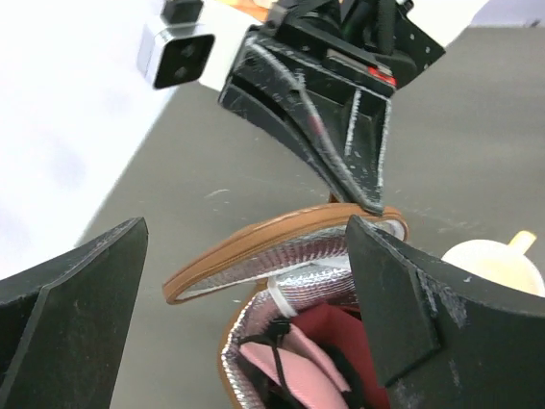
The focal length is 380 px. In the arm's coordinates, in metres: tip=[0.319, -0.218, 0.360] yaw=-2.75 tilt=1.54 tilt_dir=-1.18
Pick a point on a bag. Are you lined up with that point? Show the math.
Bag: pixel (293, 254)
Where the gripper would land if lowered vertically: (317, 362)
Offset right in the picture ≈ 0.008 m, after correcting for the viewing angle (in raw pixels, the point is left of the landing spot)
Offset up in the picture ≈ 0.026 m
Picture right, in the arm's axes = (cos(yaw), sin(yaw)) = (cos(-2.75), sin(-2.75)) = (-0.924, -0.382)
Picture up, in the arm's axes = (-sin(yaw), cos(yaw)) = (0.382, -0.924)
Move = offset right × picture right + offset up × picture up = 0.008 × (-0.924, -0.382) + 0.026 × (0.382, -0.924) = (0.003, -0.027) m
Goal = tip + move = (0.319, -0.218) + (0.003, -0.027) = (0.322, -0.245) m
Length of the move = √(0.003² + (-0.027)²) = 0.027 m
Lined up (within 0.02 m)? 0.027 ≥ 0.02, so no
